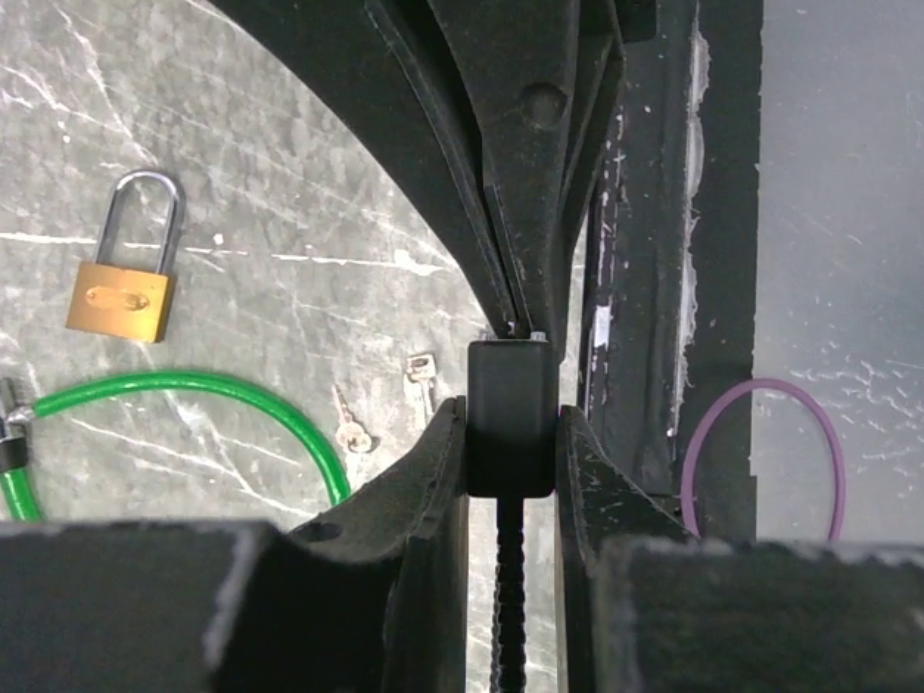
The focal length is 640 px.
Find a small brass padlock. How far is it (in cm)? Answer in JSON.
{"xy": [120, 305], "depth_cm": 41.3}
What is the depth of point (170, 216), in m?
0.430
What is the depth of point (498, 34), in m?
0.090
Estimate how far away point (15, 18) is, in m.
0.431
